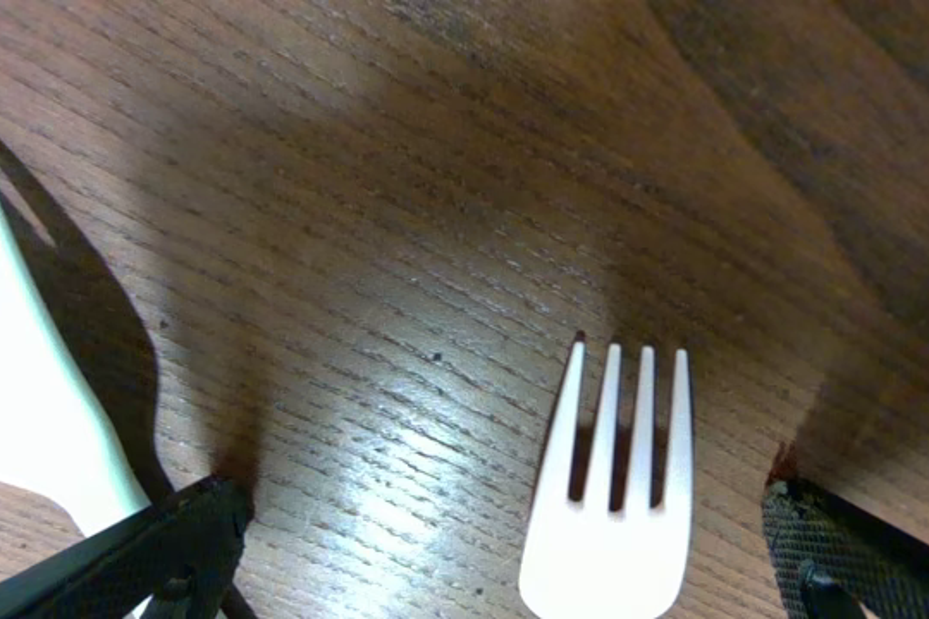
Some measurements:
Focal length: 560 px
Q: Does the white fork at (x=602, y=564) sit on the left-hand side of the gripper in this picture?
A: No
